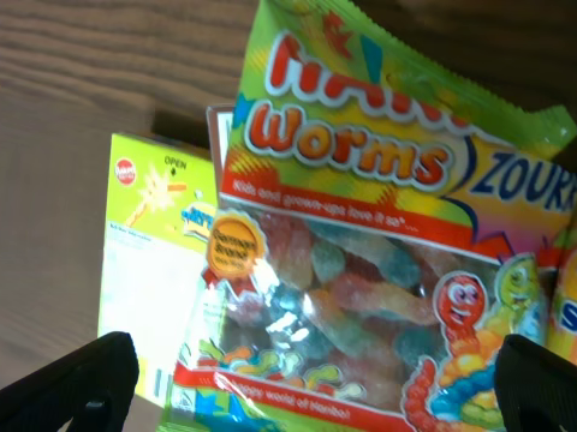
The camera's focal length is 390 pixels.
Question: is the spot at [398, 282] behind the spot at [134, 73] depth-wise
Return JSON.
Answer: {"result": false}

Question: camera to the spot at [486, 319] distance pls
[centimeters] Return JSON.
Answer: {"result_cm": 12.7}

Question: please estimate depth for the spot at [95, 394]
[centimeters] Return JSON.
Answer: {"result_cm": 8.4}

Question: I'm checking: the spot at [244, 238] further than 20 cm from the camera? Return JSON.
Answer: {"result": false}

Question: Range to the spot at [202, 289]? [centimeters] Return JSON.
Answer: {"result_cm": 14.8}

